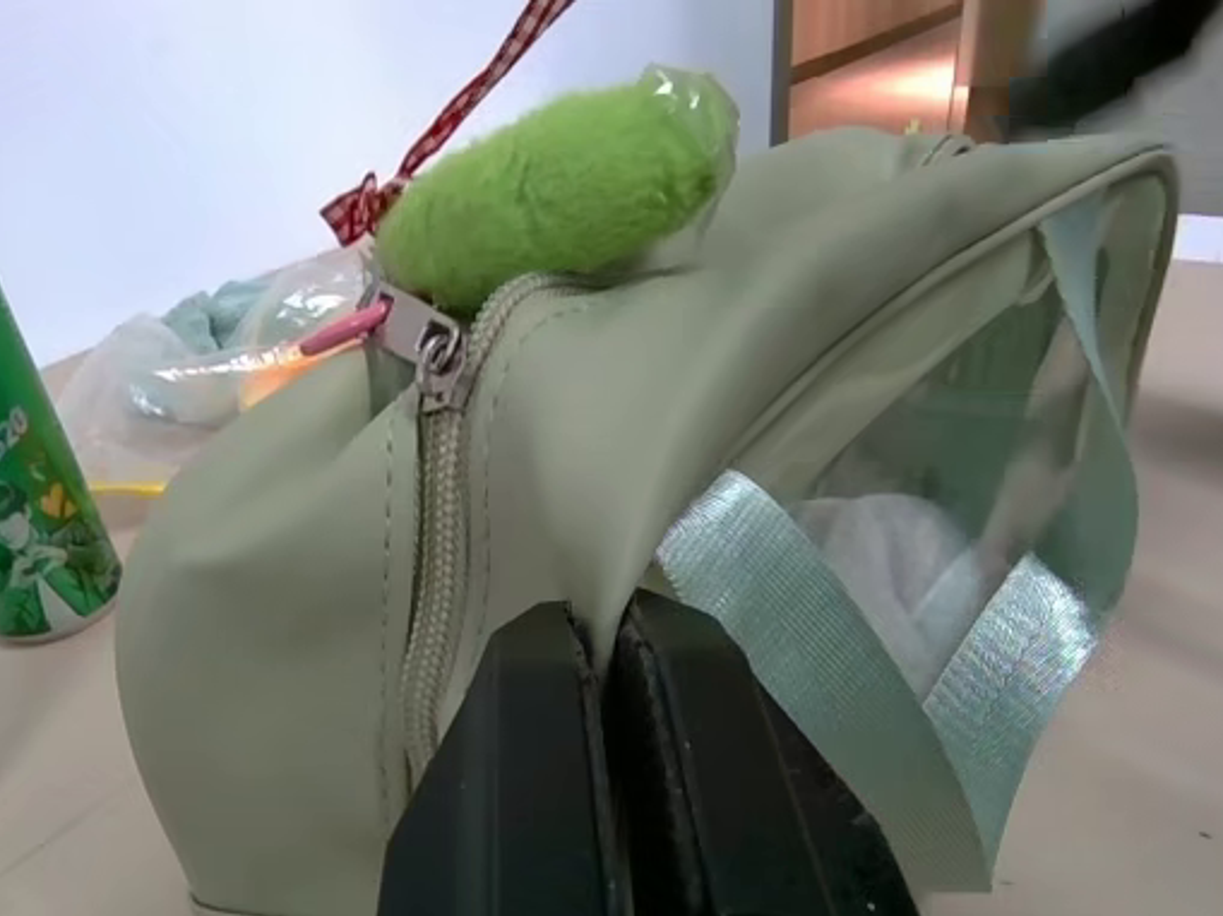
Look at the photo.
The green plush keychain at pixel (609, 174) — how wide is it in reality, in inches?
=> Close to 0.9 in.
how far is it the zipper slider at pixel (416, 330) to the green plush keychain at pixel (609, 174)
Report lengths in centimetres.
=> Looks like 3.2 cm.
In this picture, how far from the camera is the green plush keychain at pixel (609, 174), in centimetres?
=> That's 12.0 cm.
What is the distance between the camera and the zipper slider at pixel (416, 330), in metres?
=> I'd estimate 0.129 m.
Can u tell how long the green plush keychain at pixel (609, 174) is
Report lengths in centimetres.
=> Probably 5.2 cm.
